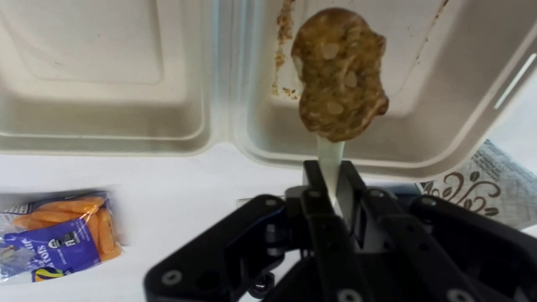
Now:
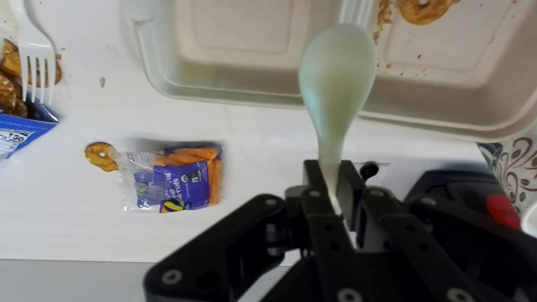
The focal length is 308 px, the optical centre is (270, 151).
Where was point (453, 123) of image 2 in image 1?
[377, 162]
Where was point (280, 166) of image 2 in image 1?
[191, 207]
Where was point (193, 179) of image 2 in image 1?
[67, 243]
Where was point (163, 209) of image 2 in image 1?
[36, 277]
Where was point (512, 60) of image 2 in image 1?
[439, 85]
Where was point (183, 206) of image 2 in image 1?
[62, 273]
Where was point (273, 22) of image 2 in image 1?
[135, 46]
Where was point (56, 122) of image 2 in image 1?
out of view
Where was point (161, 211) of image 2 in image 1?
[34, 280]
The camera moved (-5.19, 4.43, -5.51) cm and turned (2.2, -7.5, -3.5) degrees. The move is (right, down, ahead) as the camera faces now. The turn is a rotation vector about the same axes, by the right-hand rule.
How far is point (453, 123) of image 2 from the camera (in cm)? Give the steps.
In image 1: (377, 162)
Lens distortion: small
Without the rotation = (377, 162) rotated by (-2.2, 7.5, 3.5) degrees = (424, 183)
Shift in y = 183 − 123 = 60 px
Pixels from centre = 183 − 151 = 32 px
Depth = (focal length × move down − pixels from centre × move ahead) / shift = (308 × 4.43 − 32 × (-5.51)) / 60 = (1364.44 − (-176.32)) / 60 = 1540.76 / 60 = 25.7 cm
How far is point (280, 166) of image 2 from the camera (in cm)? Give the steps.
In image 1: (191, 207)
Lens distortion: small
Without the rotation = (191, 207) rotated by (-2.2, 7.5, 3.5) degrees = (229, 214)
Shift in x = 229 − 280 = -51 px
Pixels from centre = 229 − 270 = -41 px
Depth = (focal length × move right − pixels from centre × move ahead) / shift = (308 × (-5.19) − (-41) × (-5.51)) / (-51) = (-1598.52 − 225.91) / (-51) = -1824.43 / (-51) = 35.8 cm
